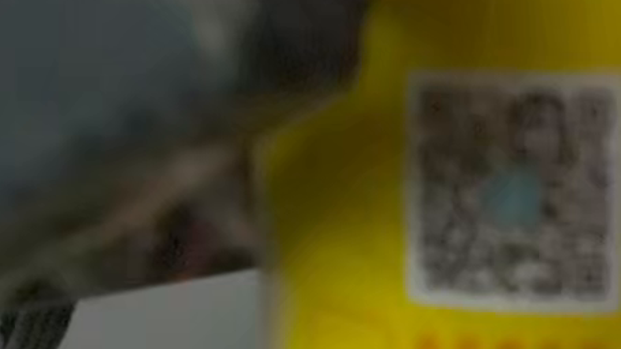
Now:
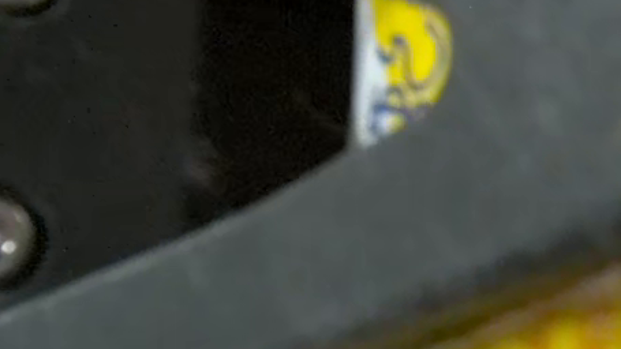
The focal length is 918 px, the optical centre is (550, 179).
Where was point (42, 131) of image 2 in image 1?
moved
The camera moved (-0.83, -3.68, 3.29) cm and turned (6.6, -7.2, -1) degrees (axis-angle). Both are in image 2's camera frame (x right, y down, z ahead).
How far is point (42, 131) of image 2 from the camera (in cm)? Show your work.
In image 1: it moved, so can't triangulate
Estimated depth ~ 7.7 cm
